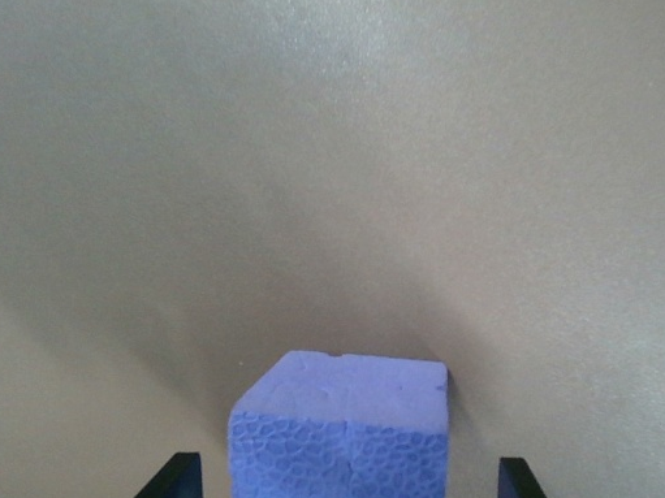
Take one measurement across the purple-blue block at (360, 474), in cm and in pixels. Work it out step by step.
Actual size ≈ 5.4 cm
Edges: (230, 474), (445, 474)
Size in the image = 445 − 230 = 215 px
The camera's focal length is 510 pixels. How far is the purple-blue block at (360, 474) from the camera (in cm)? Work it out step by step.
Distance = focal length × actual size ÷ size in the image = 510 × 5.4 ÷ 215 = 12.8 cm
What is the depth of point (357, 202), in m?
0.179
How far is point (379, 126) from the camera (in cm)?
17.4
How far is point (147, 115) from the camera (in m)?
0.183
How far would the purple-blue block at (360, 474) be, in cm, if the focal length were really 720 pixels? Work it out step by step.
Distance = focal length × actual size ÷ size in the image = 720 × 5.4 ÷ 215 = 18.1 cm
